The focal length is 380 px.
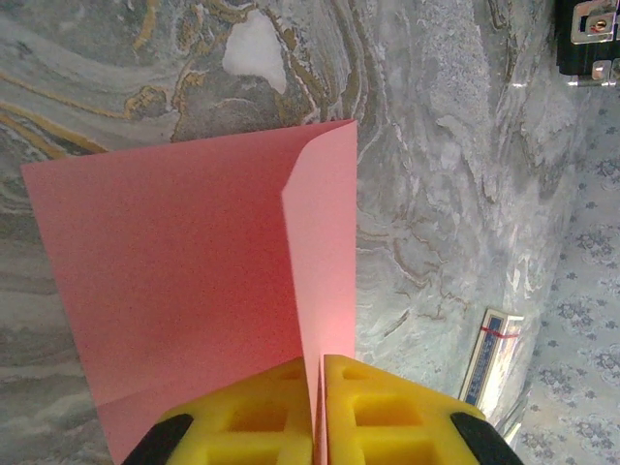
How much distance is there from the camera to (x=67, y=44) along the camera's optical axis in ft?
0.227

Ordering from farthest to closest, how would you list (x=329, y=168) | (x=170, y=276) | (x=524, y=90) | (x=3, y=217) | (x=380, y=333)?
(x=524, y=90), (x=380, y=333), (x=329, y=168), (x=170, y=276), (x=3, y=217)

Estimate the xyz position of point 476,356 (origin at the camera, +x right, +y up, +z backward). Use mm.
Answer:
(135, -103, -317)

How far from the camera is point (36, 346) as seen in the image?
0.252 ft

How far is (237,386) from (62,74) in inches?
2.65

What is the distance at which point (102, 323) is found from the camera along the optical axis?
8.4 centimetres

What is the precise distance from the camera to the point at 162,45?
8.2 cm

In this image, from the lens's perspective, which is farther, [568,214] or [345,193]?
[568,214]

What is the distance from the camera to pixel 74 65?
7.1 cm

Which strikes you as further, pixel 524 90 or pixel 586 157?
pixel 586 157

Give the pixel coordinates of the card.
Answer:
[489, 354]

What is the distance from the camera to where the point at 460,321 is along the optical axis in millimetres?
275

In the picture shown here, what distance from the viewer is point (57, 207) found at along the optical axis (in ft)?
0.240

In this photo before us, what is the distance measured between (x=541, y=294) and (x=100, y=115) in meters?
0.552

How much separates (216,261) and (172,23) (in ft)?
0.179

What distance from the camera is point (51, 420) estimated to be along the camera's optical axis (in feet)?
0.270

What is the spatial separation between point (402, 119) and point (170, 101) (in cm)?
10.2

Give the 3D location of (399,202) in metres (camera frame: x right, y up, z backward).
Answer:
(0.038, 0.014, -0.172)
